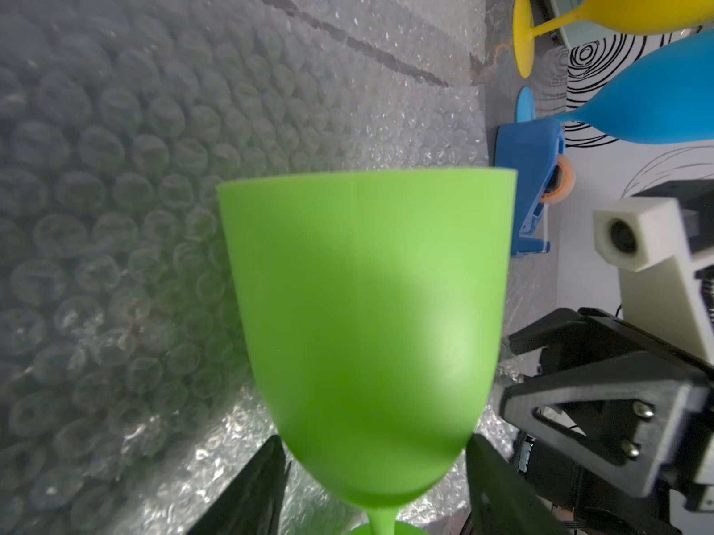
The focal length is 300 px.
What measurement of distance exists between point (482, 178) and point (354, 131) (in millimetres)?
97

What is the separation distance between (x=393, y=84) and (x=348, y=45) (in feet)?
0.111

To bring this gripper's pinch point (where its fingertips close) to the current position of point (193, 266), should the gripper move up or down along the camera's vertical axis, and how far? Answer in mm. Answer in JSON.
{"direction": "up", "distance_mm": 51}

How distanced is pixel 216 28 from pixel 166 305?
0.081 m

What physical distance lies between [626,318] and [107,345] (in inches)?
9.86

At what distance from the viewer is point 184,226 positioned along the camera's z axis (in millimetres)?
95

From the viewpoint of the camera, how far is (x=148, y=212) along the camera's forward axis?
88 millimetres

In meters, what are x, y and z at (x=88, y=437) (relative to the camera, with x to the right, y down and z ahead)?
(-0.072, 0.042, 0.084)

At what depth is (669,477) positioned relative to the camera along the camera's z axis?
14.5cm

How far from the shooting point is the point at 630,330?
0.172 metres

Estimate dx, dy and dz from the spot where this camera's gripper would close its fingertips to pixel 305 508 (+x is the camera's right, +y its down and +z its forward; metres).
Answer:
(-0.029, 0.054, 0.045)

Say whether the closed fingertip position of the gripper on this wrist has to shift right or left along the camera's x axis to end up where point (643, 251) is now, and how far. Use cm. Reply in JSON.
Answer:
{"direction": "right", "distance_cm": 13.5}

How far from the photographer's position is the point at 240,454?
116 millimetres

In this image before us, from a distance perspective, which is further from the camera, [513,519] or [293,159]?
[293,159]

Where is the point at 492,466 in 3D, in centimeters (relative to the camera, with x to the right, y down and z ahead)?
(3.4, 4.7, 7.3)

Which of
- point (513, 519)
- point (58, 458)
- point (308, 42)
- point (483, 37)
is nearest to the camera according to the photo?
point (513, 519)

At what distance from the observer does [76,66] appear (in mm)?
75

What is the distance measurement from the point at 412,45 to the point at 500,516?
0.194 m

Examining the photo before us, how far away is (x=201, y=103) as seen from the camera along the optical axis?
9.5 centimetres

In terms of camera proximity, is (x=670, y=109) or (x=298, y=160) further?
(x=670, y=109)

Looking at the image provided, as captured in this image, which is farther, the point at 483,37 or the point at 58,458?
the point at 483,37

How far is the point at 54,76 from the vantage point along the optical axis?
2.88 inches

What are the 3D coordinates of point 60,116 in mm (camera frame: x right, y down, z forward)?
(-69, -33, 74)

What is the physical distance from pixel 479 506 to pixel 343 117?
14.1 centimetres

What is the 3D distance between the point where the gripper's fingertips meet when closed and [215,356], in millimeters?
59

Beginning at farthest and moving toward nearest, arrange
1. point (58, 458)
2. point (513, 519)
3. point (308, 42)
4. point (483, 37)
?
point (483, 37), point (308, 42), point (58, 458), point (513, 519)

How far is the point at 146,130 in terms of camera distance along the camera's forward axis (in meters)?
0.086
